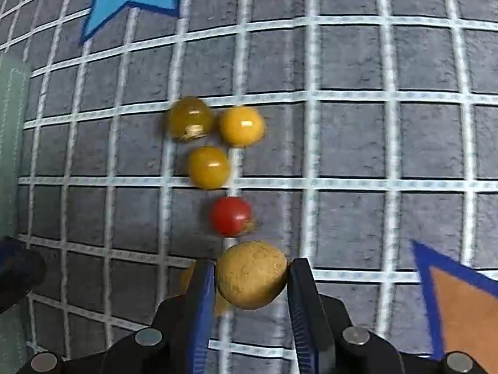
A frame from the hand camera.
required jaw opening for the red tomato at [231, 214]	0.019 m.
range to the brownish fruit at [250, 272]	0.111 m.
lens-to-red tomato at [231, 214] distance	0.159 m.
